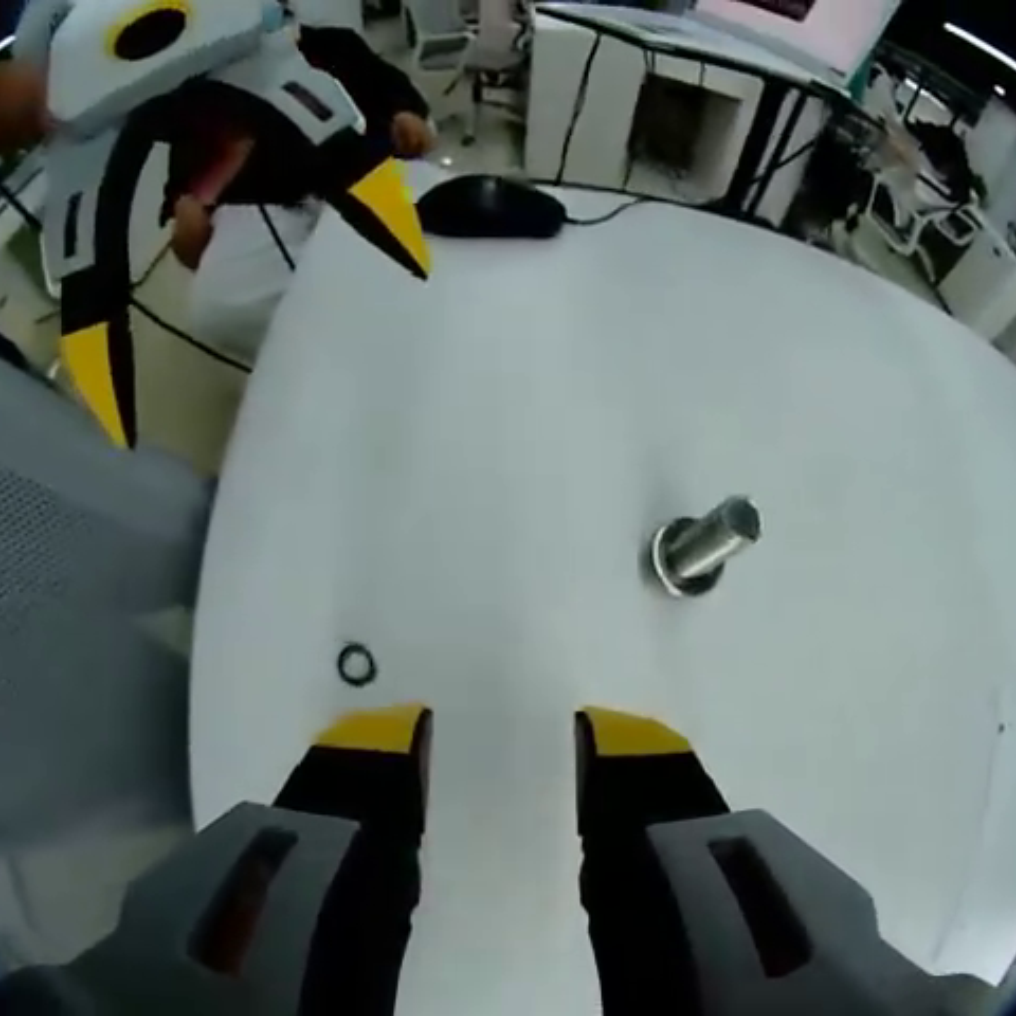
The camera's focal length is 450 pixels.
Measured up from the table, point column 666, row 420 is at 0.0 cm.
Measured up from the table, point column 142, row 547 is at 1.7 cm.
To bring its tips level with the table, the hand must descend 5.7 cm.
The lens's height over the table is 19.6 cm.
